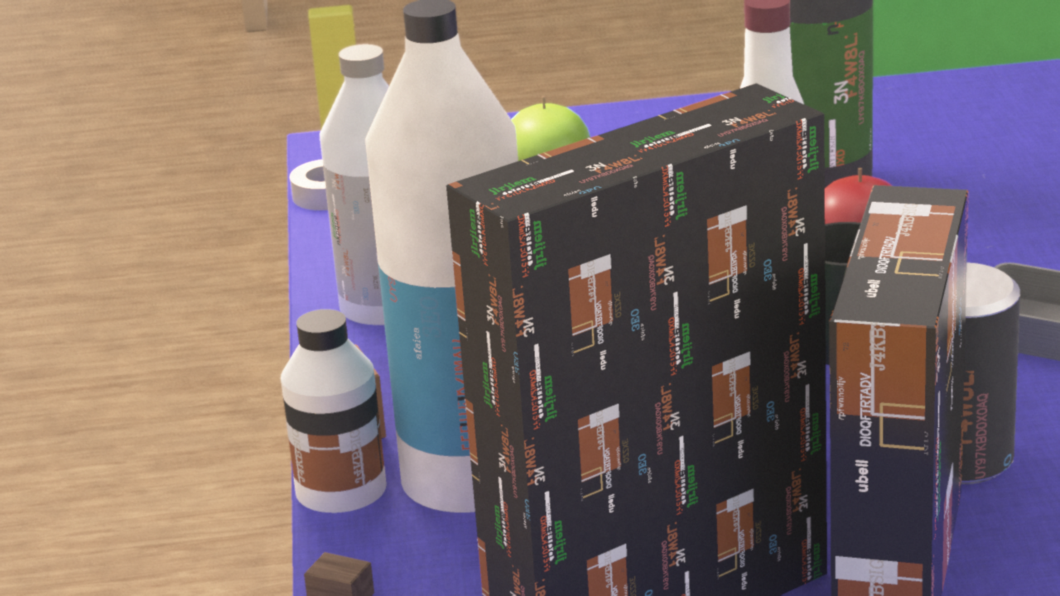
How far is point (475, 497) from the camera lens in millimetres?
1239

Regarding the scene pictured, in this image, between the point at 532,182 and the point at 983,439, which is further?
the point at 983,439

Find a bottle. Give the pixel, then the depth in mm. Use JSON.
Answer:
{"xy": [332, 417], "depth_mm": 1401}

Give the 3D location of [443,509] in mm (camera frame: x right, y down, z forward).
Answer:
(-53, 130, 1425)

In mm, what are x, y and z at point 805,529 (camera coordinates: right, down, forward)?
(156, 131, 1314)

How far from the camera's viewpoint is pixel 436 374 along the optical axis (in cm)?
138.0

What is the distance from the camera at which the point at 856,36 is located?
1.71 metres

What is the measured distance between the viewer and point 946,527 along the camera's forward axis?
1311mm

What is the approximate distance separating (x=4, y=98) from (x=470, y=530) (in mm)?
3414

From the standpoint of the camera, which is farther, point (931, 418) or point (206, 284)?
point (206, 284)

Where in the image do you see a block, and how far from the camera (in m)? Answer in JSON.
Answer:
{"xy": [339, 577], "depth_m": 1.327}

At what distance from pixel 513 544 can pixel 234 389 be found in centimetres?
232.2

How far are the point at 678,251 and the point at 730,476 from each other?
149 millimetres

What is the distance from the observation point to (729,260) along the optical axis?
1206 mm

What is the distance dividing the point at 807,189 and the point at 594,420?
6.56 inches

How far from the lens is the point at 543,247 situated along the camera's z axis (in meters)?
1.13

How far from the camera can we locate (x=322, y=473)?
4.657 ft

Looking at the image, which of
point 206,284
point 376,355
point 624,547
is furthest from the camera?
point 206,284

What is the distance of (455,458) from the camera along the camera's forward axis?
1405 mm
